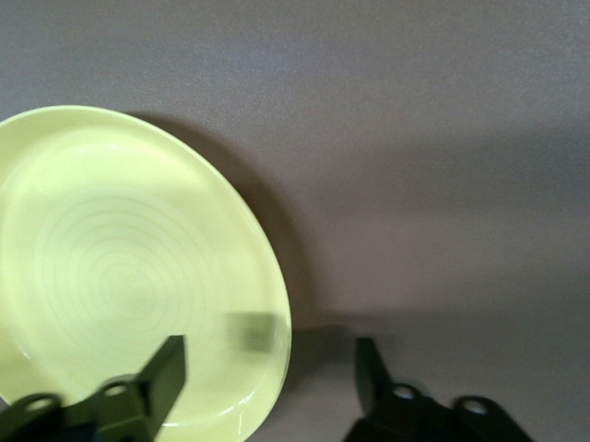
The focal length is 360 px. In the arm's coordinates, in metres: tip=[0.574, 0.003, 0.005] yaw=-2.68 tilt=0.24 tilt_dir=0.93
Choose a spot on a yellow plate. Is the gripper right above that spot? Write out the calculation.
Yellow plate: pixel (132, 248)
Going straight down, the gripper lands at: (273, 352)
Error right in the image ≈ -0.071 m
Error up in the image ≈ 0.045 m
Image right, in the arm's axes = (cos(yaw), sin(yaw)) = (cos(-2.68), sin(-2.68)) = (-0.895, -0.445)
Image up, in the arm's axes = (-sin(yaw), cos(yaw)) = (0.445, -0.895)
Move = error right × image right + error up × image up = -0.071 × (-0.895, -0.445) + 0.045 × (0.445, -0.895) = (0.084, -0.009) m
New position = tip + move = (0.574, 0.003) + (0.084, -0.009) = (0.658, -0.006) m
Distance to move = √(0.084² + (-0.009)²) = 0.084 m
Lined up (within 0.02 m)? 0.084 ≥ 0.02, so no
